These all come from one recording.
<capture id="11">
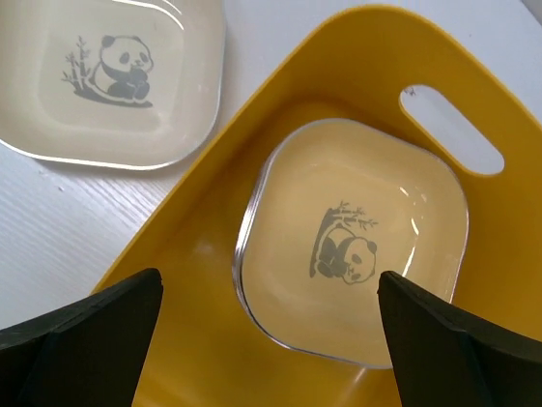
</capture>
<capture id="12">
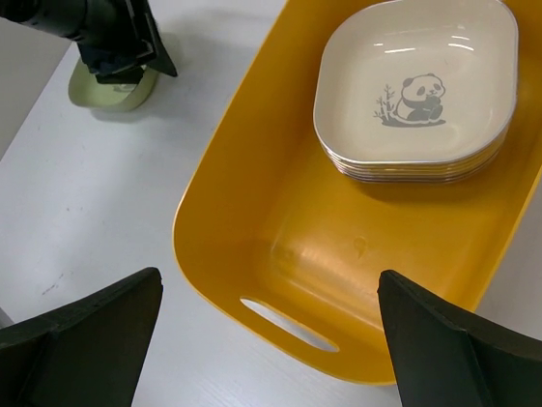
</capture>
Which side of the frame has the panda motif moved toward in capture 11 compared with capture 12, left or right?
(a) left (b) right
a
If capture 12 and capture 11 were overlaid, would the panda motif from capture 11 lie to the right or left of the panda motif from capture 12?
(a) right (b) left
b
